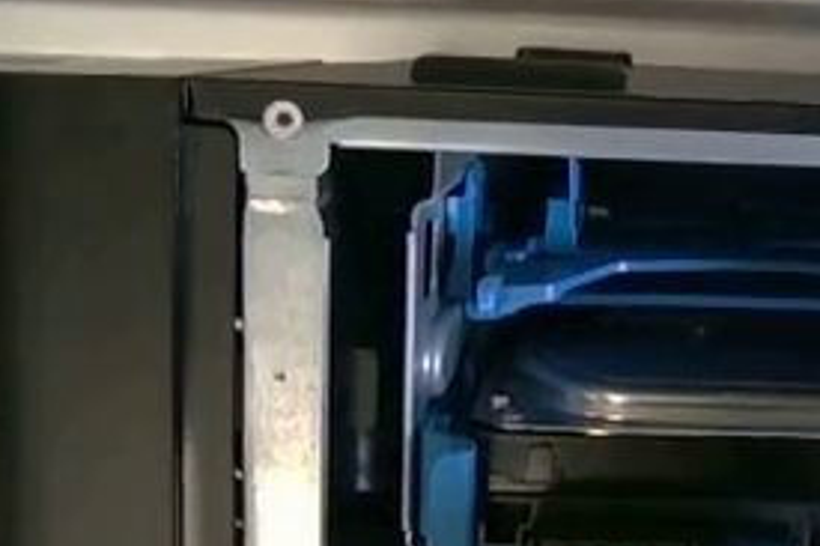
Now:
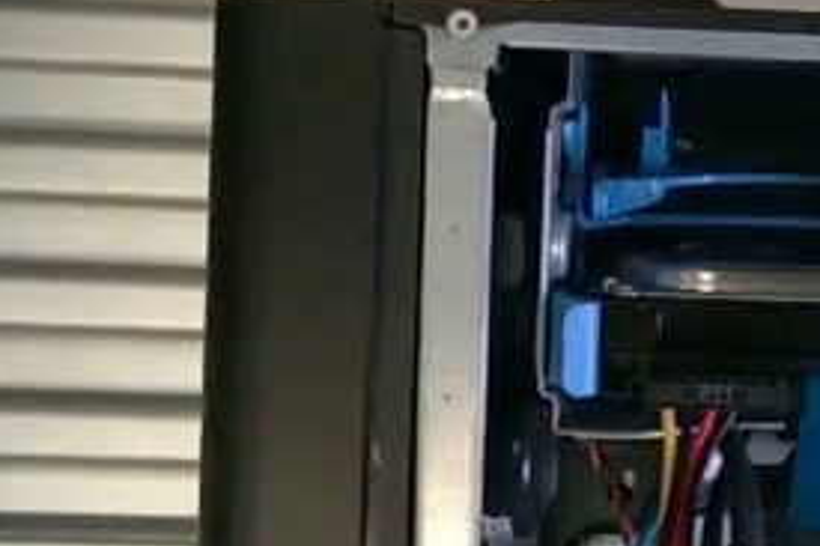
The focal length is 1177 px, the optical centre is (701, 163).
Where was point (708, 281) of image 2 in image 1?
[618, 407]
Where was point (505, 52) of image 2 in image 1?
[339, 154]
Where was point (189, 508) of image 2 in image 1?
hidden
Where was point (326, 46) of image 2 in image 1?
[109, 147]
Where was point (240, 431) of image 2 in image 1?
out of view
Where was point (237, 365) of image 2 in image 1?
[18, 538]
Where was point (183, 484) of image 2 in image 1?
hidden
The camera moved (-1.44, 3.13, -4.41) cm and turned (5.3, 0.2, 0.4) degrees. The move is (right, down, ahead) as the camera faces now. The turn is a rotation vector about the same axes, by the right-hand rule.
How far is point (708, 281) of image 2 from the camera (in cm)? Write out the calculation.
In image 1: (618, 407)
Lens distortion: small
Without the rotation = (618, 407) rotated by (-5.3, -0.2, -0.4) degrees = (614, 524)
Shift in y = 524 − 281 = 243 px
Pixels from centre = 524 − 163 = 361 px
Depth = (focal length × move down − pixels from centre × move ahead) / shift = (1177 × 3.13 − 361 × (-4.41)) / 243 = (3684.01 − (-1592.01)) / 243 = 5276.02 / 243 = 21.7 cm
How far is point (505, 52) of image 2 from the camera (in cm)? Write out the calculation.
In image 1: (339, 154)
Lens distortion: small
Without the rotation = (339, 154) rotated by (-5.3, -0.2, -0.4) degrees = (333, 266)
Shift in y = 266 − 52 = 214 px
Pixels from centre = 266 − 163 = 103 px
Depth = (focal length × move down − pixels from centre × move ahead) / shift = (1177 × 3.13 − 103 × (-4.41)) / 214 = (3684.01 − (-454.23)) / 214 = 4138.24 / 214 = 19.3 cm
